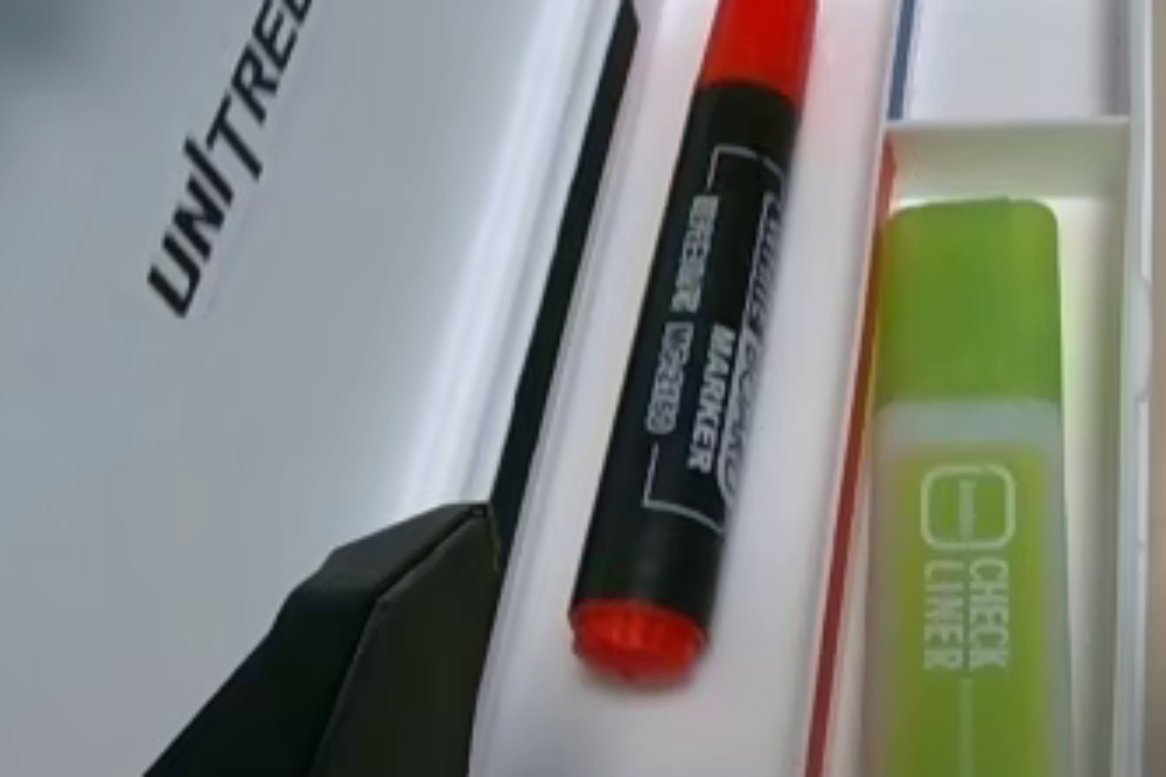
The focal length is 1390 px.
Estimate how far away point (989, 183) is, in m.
0.208
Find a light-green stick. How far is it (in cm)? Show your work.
Location: (964, 596)
Opposite edges: (870, 619), (1066, 619)
Apparent size = 1066 - 870 = 196 px
Physical size: about 2.3 cm
Depth = focal length * physical size / apparent size = 1390 * 2.3 / 196 = 16.3 cm
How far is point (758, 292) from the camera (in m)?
0.195
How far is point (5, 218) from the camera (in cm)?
13.9
